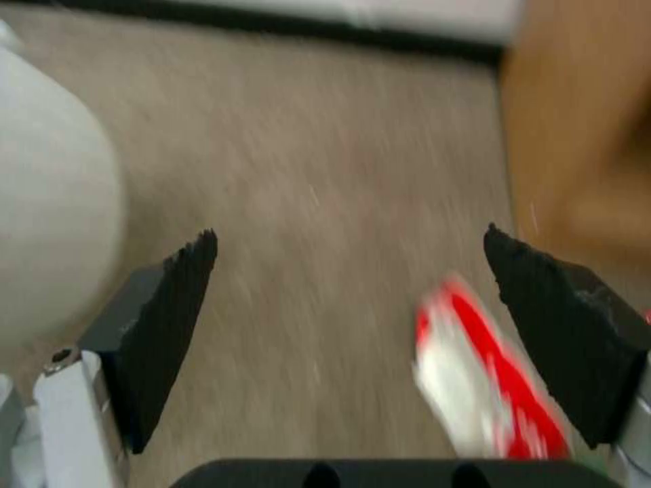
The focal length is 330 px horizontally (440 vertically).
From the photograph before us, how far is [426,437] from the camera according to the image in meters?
0.343

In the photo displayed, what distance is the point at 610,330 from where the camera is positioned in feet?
0.235

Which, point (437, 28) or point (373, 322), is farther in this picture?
point (437, 28)

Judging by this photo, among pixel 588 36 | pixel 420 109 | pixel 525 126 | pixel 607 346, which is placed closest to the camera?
pixel 607 346

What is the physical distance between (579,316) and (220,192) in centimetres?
45.0

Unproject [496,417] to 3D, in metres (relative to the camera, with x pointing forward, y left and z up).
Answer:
(0.284, -0.147, -0.112)

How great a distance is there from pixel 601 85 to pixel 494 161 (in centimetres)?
18.0

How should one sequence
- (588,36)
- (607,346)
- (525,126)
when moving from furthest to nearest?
1. (525,126)
2. (588,36)
3. (607,346)

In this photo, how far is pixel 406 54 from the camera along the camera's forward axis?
0.580 m

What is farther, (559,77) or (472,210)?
(472,210)

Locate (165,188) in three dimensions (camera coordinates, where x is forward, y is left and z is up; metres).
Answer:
(0.472, 0.232, 0.062)

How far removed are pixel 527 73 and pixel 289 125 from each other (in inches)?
13.18

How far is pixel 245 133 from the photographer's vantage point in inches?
20.24

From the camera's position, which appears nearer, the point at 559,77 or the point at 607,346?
the point at 607,346

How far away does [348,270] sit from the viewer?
0.419 metres

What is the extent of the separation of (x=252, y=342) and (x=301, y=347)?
2.26 inches

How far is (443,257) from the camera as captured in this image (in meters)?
0.423

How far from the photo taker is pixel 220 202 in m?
0.464

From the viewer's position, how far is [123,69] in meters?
0.580

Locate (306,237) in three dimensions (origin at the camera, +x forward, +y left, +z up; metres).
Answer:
(0.439, 0.027, 0.008)

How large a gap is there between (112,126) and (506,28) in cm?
63.4

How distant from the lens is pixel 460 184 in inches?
18.41

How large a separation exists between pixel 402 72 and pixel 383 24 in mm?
101
